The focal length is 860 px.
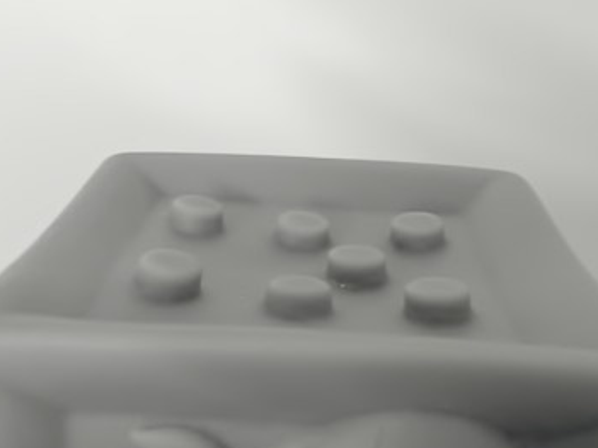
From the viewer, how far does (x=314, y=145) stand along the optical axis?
0.240m

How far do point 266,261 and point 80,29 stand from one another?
166mm

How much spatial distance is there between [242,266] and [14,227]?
0.598 feet

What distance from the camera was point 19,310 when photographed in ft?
0.234

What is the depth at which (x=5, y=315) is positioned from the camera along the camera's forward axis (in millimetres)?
70

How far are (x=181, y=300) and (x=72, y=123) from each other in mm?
175

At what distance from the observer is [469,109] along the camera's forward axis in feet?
0.774

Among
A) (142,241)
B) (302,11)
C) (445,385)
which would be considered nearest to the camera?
(445,385)

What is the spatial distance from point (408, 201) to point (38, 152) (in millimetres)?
166

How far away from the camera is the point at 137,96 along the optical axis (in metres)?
0.237

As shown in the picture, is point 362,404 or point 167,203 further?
point 167,203

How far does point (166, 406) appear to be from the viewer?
0.227 feet

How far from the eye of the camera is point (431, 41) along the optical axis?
0.230 m

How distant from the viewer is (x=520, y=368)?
0.223ft

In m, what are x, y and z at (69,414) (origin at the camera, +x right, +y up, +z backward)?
(-0.018, -0.015, -0.070)

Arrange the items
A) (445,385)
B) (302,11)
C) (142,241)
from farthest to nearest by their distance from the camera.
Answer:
(302,11) → (142,241) → (445,385)

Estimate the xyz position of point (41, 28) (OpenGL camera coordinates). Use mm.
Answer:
(-69, 53, -232)

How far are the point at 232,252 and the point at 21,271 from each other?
0.067 feet

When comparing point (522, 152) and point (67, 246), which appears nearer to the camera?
point (67, 246)

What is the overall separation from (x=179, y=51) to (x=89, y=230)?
0.501ft

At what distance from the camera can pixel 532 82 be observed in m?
0.233

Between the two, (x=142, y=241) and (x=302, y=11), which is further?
(x=302, y=11)

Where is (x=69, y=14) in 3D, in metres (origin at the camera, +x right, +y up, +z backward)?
(-0.061, 0.056, -0.230)
